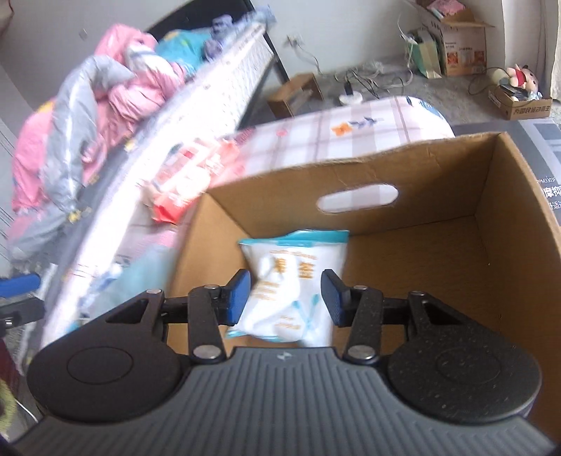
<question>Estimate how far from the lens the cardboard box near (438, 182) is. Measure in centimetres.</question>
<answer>20.3cm.</answer>
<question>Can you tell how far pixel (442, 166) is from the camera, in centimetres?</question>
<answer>18.8cm.</answer>
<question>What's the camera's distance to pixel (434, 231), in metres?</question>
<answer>0.243m.</answer>
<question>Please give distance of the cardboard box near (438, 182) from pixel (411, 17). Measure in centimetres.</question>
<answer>161.5cm.</answer>
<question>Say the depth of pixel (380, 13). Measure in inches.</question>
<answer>46.2in.</answer>
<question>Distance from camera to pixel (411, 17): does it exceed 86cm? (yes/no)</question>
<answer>Yes.</answer>
